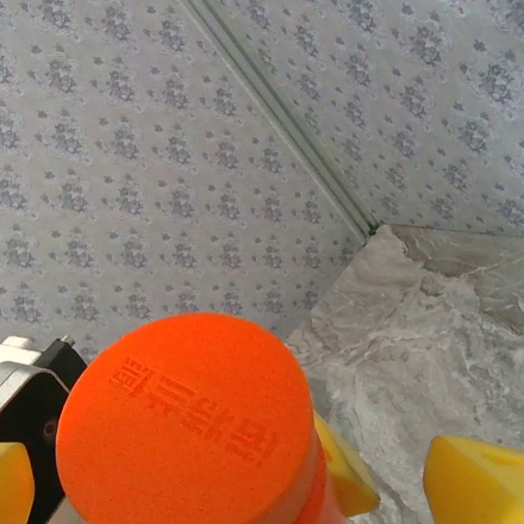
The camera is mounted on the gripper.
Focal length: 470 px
Input: Which direction and how far sideways to align the fingertips with the round orange cap at (187, 429) in centimetres? Return JSON. Count right as positive.
Output: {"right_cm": -0.7}
Input: Range to the round orange cap at (187, 429) in centimetres? Return JSON.
Output: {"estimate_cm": 8.3}
Input: As viewed from the wrist camera, by how much is the round orange cap at (187, 429) above or below the gripper's line in centimetres? Return JSON. Positive means down.
Output: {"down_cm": -1.3}
